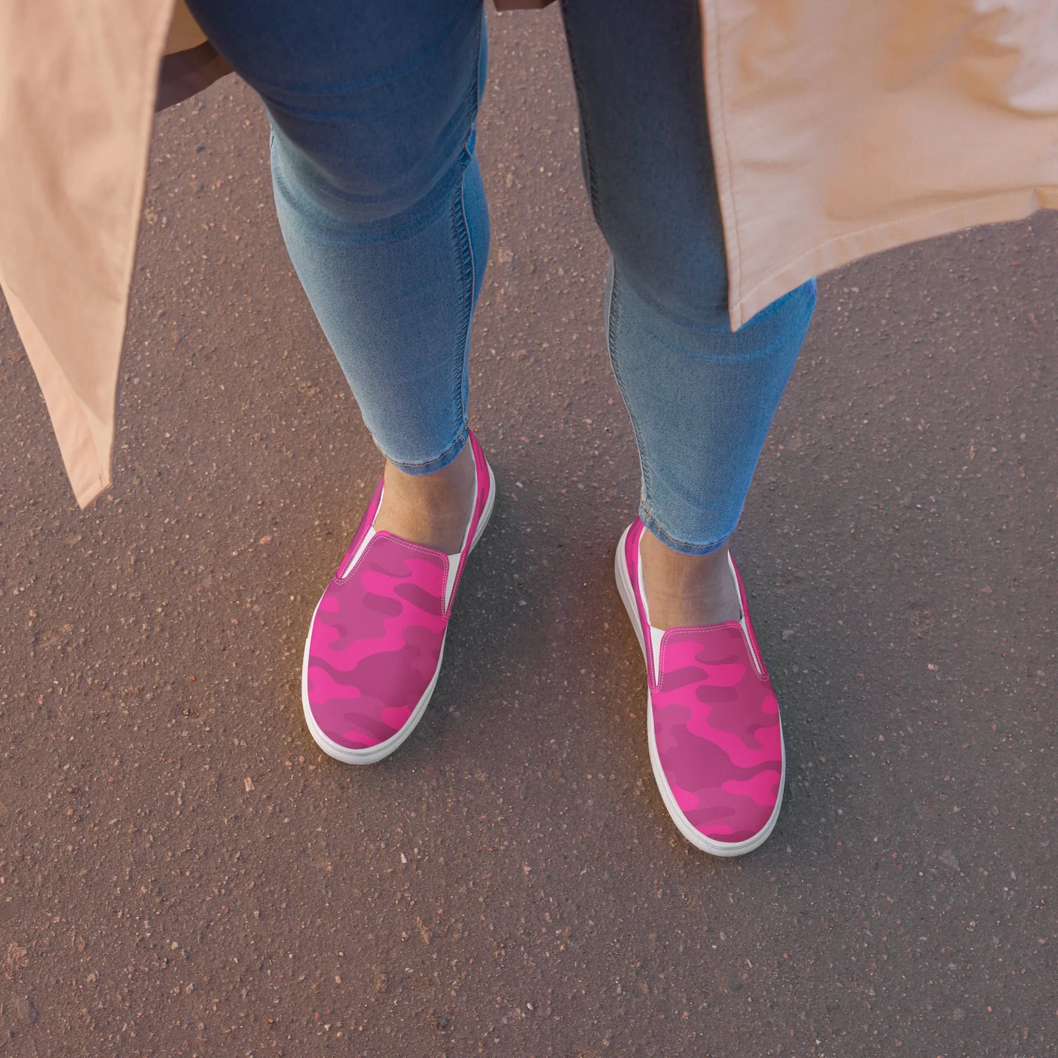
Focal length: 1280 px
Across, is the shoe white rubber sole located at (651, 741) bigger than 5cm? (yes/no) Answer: yes
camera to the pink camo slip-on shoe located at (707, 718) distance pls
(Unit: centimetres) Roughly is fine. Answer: 92cm
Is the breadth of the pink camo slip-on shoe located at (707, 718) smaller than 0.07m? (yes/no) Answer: no
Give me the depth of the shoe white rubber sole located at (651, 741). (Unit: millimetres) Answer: 930mm
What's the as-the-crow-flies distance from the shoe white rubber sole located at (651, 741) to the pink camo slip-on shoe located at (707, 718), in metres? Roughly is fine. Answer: 0.04m
